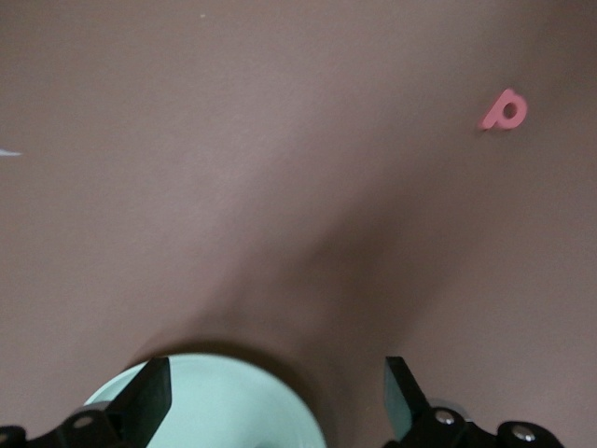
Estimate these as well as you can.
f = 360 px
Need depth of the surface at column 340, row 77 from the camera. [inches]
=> approximately 10.1 inches
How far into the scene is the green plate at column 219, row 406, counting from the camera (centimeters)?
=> approximately 27.9 centimeters
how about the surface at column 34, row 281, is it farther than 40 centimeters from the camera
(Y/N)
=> N
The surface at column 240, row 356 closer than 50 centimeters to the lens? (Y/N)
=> Y
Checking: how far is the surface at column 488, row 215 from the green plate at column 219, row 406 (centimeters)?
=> approximately 25.5 centimeters
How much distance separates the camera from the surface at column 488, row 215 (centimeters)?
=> approximately 27.6 centimeters
